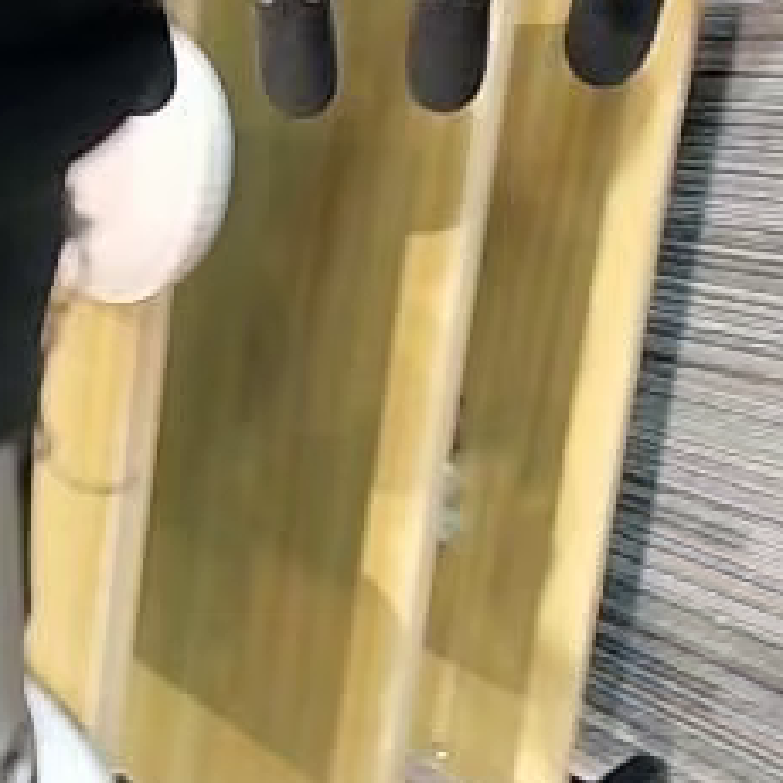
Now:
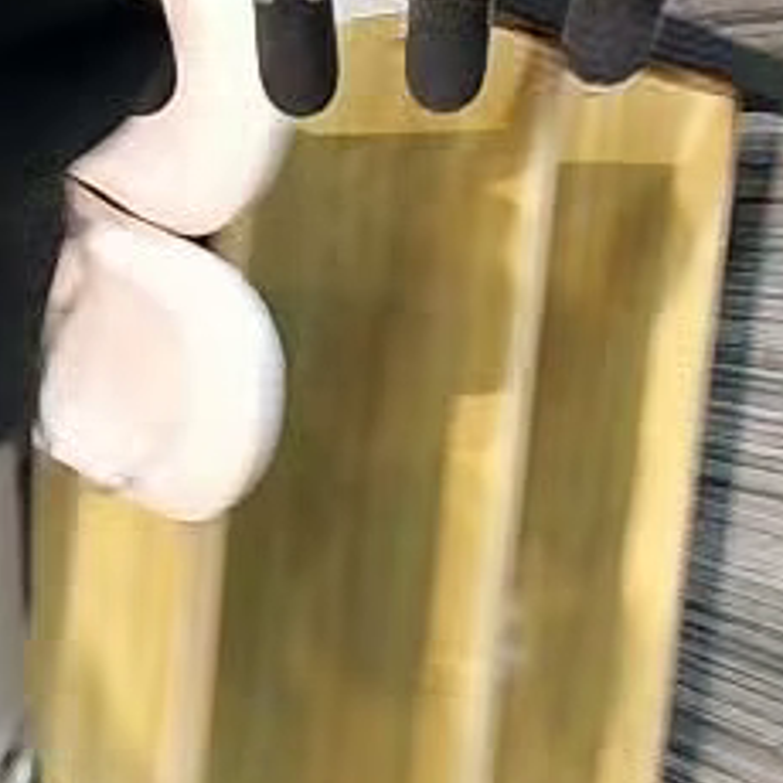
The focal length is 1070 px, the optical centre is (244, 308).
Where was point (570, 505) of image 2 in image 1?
[517, 372]
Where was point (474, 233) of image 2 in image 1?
hidden
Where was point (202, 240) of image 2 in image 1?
hidden
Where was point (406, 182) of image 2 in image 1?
[371, 21]
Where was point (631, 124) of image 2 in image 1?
out of view
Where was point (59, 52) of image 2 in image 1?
on the gripper
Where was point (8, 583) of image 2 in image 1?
on the gripper
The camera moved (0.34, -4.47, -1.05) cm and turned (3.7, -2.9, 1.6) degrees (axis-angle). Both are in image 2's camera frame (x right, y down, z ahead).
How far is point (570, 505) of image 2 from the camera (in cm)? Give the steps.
Same point in image 1: (517, 372)
Lens distortion: small
With the camera's turn undone = (517, 372) rotated by (-3.7, 2.9, -1.6) degrees = (580, 435)
Shift in y = 435 - 505 = -70 px
Pixels from centre = 435 - 308 = 127 px
Depth = (focal length × move down - pixels from centre × move ahead) / shift = (1070 × (-4.47) - 127 × (-1.05)) / (-70) = (-4782.9 - (-133.35)) / (-70) = -4649.55 / (-70) = 66.4 cm
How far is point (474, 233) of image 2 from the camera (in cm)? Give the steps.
Same point in image 1: hidden, so can't triangulate
Estimated depth ≈ 51.4 cm
